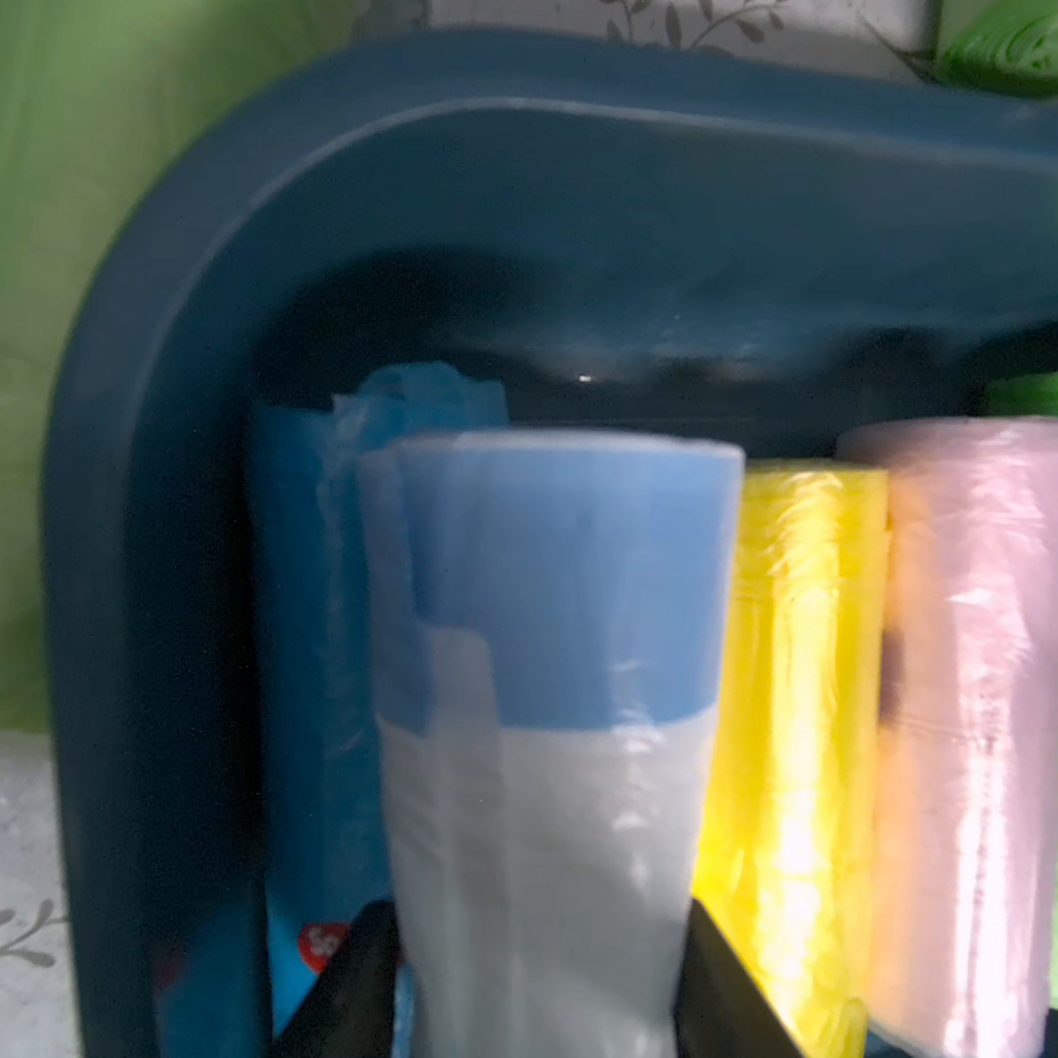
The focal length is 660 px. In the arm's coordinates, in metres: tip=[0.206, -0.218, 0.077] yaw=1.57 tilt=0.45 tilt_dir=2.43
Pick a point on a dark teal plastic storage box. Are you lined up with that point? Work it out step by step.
Dark teal plastic storage box: pixel (719, 248)
Spot straight below the gripper: (528, 933)
Offset right in the image: about 0.040 m
Offset up in the image: about 0.096 m
Image right, in the arm's axes = (cos(yaw), sin(yaw)) = (cos(1.57), sin(1.57)) = (0.001, 1.000)
Image up, in the arm's axes = (-sin(yaw), cos(yaw)) = (-1.000, 0.001)
Move = offset right * image right + offset up * image up = 0.040 * (0.001, 1.000) + 0.096 * (-1.000, 0.001) = (-0.096, 0.040) m
Goal = tip + move = (0.206, -0.218) + (-0.096, 0.040) = (0.110, -0.178) m
Length of the move = sqrt((-0.096)^2 + 0.040^2) = 0.104 m
Lined up (within 0.02 m)? 0.104 >= 0.02, so no
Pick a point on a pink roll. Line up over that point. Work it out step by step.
Pink roll: pixel (993, 484)
Spot straight below the gripper: (528, 933)
Offset right in the image: about 0.097 m
Offset up in the image: about 0.059 m
Image right, in the arm's axes = (cos(yaw), sin(yaw)) = (cos(1.57), sin(1.57)) = (0.001, 1.000)
Image up, in the arm's axes = (-sin(yaw), cos(yaw)) = (-1.000, 0.001)
Move = offset right * image right + offset up * image up = 0.097 * (0.001, 1.000) + 0.059 * (-1.000, 0.001) = (-0.059, 0.097) m
Goal = tip + move = (0.206, -0.218) + (-0.059, 0.097) = (0.147, -0.121) m
Length of the move = sqrt((-0.059)^2 + 0.097^2) = 0.114 m
Already lined up (within 0.02 m)? 0.114 >= 0.02, so no
